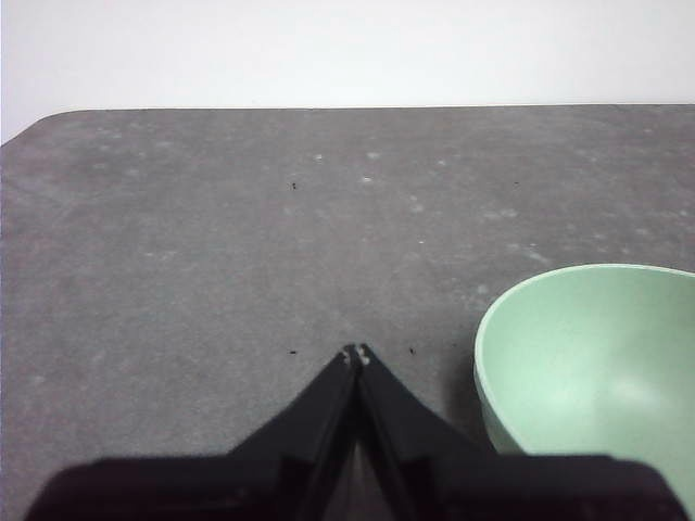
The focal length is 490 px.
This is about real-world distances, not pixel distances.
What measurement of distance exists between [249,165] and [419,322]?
32.0 cm

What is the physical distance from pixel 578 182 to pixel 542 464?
21.24 inches

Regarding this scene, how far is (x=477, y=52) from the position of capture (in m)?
0.752

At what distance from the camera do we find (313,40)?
0.720 metres

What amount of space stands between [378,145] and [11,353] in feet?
1.483

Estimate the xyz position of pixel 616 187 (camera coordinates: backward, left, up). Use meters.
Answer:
(-0.530, -0.279, 0.079)

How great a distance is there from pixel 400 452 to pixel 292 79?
742mm

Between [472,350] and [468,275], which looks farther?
[468,275]

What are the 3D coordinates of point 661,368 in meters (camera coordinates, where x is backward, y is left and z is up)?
(-0.263, -0.162, -0.057)

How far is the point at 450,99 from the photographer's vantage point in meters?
0.786

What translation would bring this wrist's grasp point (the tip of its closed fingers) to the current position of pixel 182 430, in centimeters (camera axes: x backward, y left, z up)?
(-12.3, 8.9, -6.0)

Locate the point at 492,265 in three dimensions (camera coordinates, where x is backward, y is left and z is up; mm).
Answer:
(-394, -109, -3)

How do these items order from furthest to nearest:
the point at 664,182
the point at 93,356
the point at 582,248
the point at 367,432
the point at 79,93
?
1. the point at 79,93
2. the point at 664,182
3. the point at 582,248
4. the point at 93,356
5. the point at 367,432

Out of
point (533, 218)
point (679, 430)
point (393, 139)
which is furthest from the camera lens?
point (393, 139)

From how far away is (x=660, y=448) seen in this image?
9.52 inches

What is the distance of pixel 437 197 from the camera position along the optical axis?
1.651 ft

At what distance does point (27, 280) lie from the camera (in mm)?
364

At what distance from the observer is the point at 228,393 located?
277 millimetres

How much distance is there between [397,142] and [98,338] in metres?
0.442

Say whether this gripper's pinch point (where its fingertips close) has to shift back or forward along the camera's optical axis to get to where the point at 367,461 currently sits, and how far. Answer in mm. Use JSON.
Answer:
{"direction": "back", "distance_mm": 21}

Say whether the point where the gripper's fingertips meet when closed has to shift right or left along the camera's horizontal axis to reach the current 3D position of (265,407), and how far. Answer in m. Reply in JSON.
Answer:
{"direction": "left", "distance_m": 0.049}

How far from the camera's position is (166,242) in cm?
41.3

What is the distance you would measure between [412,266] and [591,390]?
0.533 feet

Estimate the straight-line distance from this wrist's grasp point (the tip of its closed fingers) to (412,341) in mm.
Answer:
189

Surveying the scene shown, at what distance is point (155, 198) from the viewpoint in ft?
1.589

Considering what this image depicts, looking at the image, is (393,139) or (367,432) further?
(393,139)
